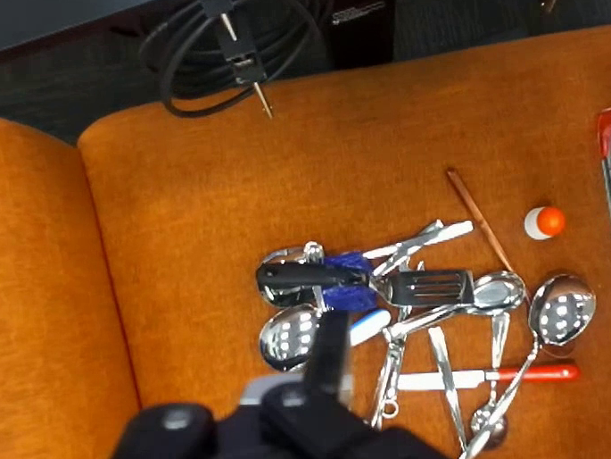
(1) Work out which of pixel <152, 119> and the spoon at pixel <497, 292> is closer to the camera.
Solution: The spoon at pixel <497, 292>
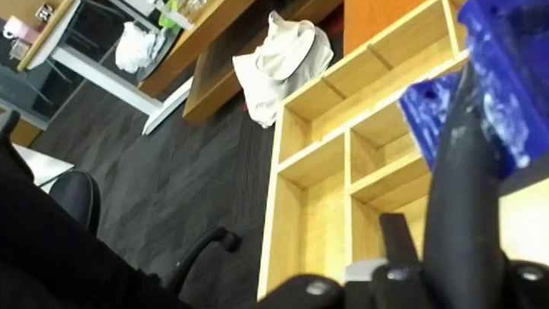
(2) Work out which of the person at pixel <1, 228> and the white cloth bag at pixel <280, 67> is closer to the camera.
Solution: The person
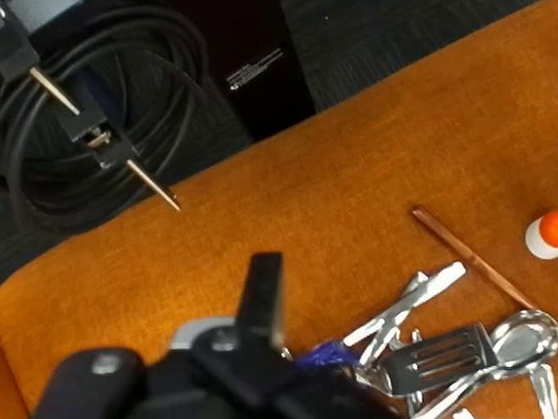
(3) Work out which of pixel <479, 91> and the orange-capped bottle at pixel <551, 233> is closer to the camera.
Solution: The orange-capped bottle at pixel <551, 233>
